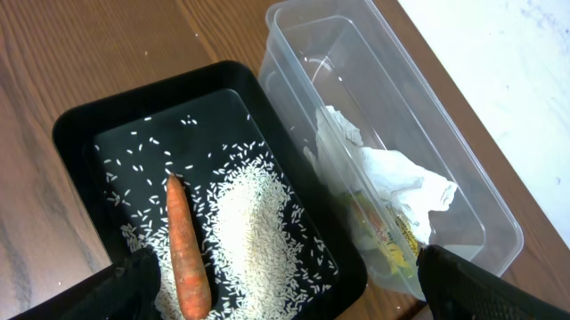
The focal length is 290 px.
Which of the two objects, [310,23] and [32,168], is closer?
[32,168]

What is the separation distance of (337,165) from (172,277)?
0.182 metres

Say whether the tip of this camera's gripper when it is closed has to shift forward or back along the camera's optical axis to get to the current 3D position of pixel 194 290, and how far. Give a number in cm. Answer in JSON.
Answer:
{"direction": "forward", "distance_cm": 14.3}

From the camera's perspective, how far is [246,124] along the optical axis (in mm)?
330

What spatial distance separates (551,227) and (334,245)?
1.246ft

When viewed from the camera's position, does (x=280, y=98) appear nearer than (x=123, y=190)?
No

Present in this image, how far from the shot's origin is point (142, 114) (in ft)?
0.960

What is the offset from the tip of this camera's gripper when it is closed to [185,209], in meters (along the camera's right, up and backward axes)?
(-0.092, -0.011, -0.169)

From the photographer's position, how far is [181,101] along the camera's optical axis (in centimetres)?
31.1

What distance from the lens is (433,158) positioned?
1.071 feet

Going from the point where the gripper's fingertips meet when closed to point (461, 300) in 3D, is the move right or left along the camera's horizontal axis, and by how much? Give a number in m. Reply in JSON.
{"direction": "right", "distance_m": 0.043}

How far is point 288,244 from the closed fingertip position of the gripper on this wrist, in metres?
0.215

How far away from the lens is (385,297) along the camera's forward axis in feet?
1.060

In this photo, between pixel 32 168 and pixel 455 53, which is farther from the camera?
pixel 455 53

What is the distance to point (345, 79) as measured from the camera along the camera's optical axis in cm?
38.8

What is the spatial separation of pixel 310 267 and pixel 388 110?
20.5 centimetres

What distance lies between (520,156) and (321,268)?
0.367m

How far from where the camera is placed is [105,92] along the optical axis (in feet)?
0.974

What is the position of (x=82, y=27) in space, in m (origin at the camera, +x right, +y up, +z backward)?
(-0.223, 0.145, -0.311)

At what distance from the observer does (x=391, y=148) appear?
14.39 inches

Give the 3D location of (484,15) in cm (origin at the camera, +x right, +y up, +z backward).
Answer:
(27.6, 20.3, -39.9)

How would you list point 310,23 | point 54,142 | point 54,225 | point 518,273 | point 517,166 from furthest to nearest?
point 517,166 > point 518,273 > point 310,23 > point 54,225 > point 54,142

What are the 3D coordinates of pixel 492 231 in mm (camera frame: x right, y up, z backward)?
(211, -73, -295)

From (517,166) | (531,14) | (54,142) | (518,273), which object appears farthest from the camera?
(517,166)

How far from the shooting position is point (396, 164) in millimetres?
349

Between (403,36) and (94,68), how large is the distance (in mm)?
439

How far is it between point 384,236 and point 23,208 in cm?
31.4
